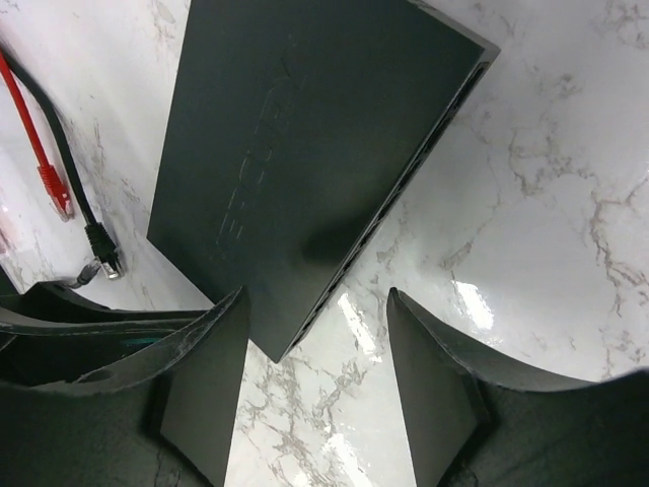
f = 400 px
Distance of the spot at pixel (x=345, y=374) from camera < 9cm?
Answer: no
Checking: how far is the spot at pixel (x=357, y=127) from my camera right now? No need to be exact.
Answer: 12cm
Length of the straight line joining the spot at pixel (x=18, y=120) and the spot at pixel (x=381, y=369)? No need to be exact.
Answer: 32cm
